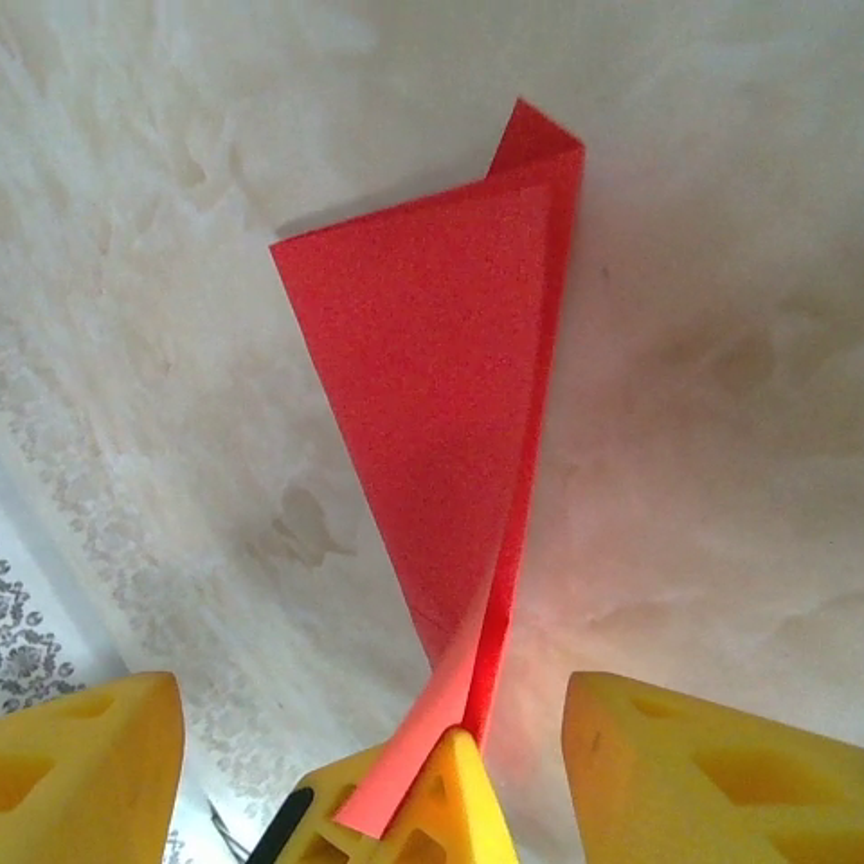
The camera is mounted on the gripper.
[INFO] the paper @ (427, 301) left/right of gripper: right
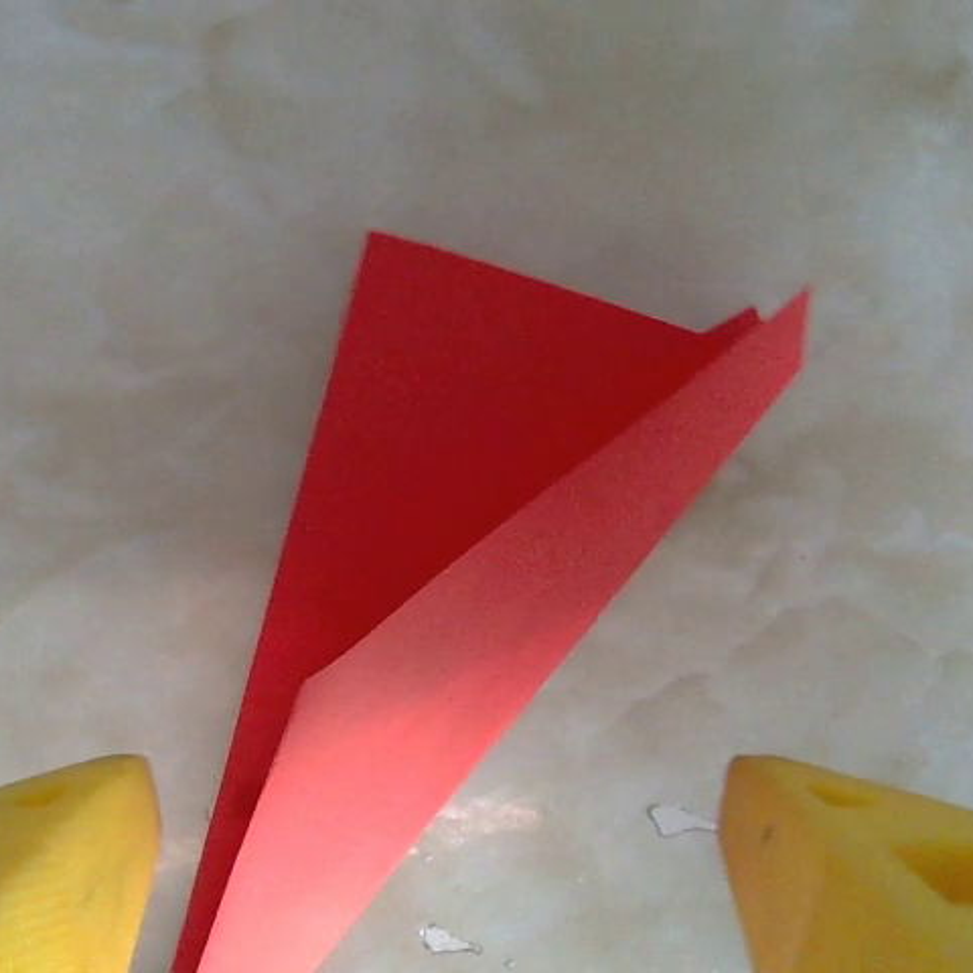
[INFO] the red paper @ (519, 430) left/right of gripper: right
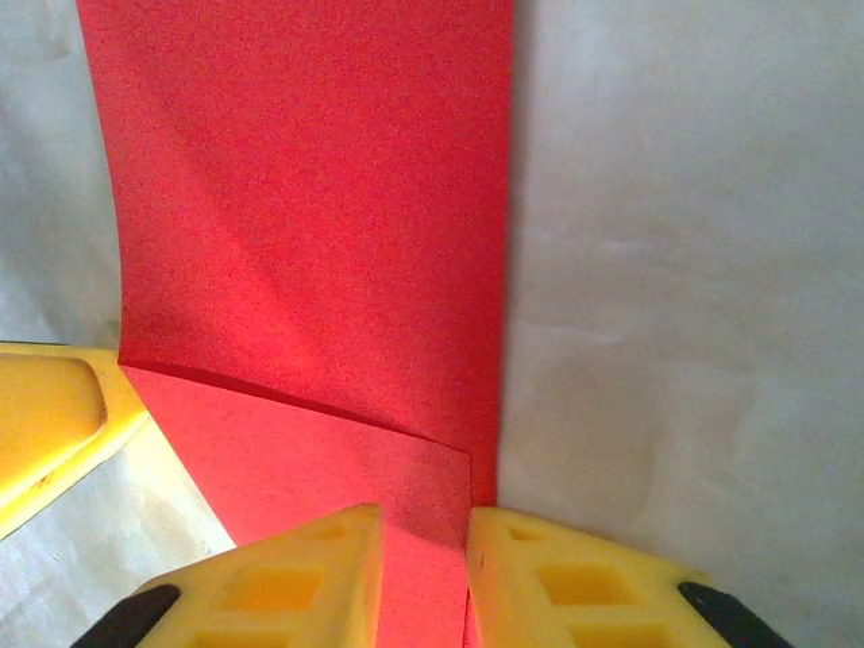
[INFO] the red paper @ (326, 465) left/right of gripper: left
